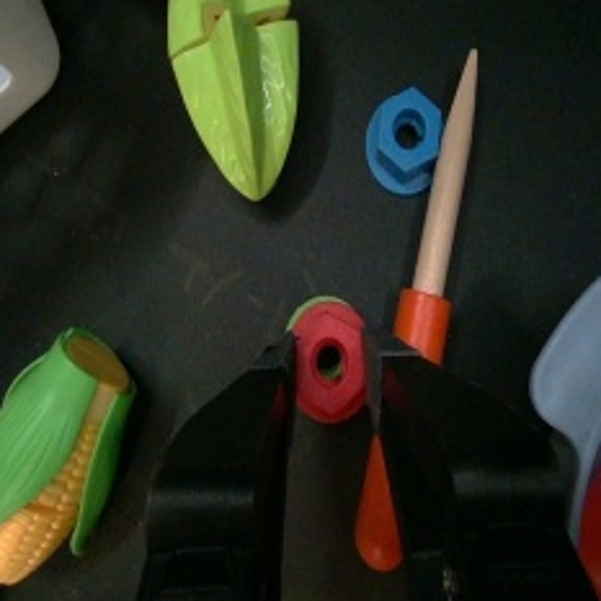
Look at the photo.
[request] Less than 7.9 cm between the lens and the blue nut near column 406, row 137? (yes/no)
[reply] No.
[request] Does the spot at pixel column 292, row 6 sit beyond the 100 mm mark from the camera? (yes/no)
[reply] Yes.
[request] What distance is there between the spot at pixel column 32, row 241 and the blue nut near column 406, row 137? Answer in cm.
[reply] The direct distance between the spot at pixel column 32, row 241 and the blue nut near column 406, row 137 works out to 17.7 cm.
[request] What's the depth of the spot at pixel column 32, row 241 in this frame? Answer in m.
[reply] Seen from the camera, the spot at pixel column 32, row 241 lies at a depth of 0.194 m.
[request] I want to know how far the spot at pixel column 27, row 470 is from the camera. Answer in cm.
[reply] Relative to the camera, the spot at pixel column 27, row 470 sits at a depth of 14.3 cm.
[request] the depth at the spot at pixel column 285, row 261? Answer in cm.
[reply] The depth of the spot at pixel column 285, row 261 is 17.3 cm.
